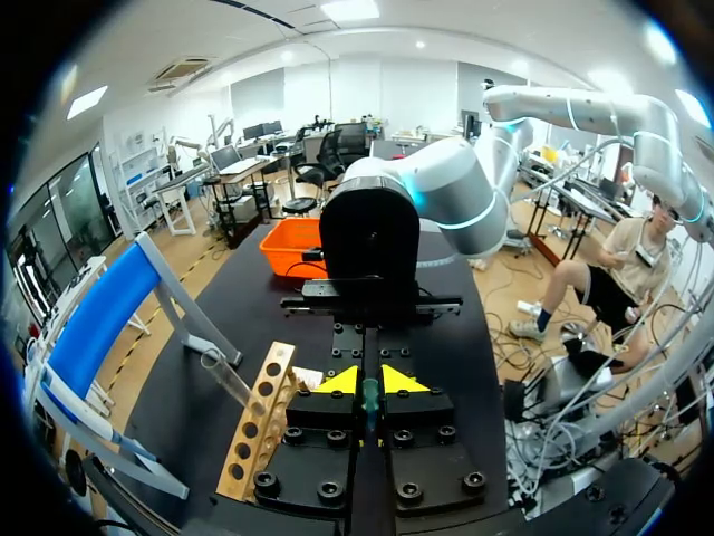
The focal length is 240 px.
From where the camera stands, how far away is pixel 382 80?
3.478 meters

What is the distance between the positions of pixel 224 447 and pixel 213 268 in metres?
2.049

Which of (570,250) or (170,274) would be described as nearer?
(170,274)

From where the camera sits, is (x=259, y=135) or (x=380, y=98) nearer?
(x=380, y=98)

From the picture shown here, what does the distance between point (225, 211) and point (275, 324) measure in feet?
7.262

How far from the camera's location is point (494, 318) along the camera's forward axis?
141.1cm

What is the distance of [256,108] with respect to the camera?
13.246ft

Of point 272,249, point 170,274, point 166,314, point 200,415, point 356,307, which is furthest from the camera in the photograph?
point 272,249

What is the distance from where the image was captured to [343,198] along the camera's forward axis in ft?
0.453

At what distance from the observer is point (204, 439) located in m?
0.250

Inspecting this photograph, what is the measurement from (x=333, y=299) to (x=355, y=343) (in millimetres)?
42

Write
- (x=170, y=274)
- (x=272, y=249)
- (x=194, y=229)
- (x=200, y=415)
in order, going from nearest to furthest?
(x=170, y=274) < (x=200, y=415) < (x=272, y=249) < (x=194, y=229)

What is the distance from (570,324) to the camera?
4.333 ft

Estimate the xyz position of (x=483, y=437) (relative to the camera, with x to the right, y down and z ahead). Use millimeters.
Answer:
(174, 239, 271)

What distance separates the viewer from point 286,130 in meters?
4.388

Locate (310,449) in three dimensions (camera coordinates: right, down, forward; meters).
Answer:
(-0.019, 0.055, 0.061)

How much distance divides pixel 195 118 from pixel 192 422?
230.24 inches

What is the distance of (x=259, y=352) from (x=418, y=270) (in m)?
0.404

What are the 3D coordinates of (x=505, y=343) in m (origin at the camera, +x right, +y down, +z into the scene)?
(0.848, 0.394, 1.259)

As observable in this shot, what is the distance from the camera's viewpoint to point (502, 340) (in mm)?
1277

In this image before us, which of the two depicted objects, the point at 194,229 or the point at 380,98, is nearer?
the point at 194,229

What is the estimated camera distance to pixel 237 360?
368mm

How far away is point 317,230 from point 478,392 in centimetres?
52.5
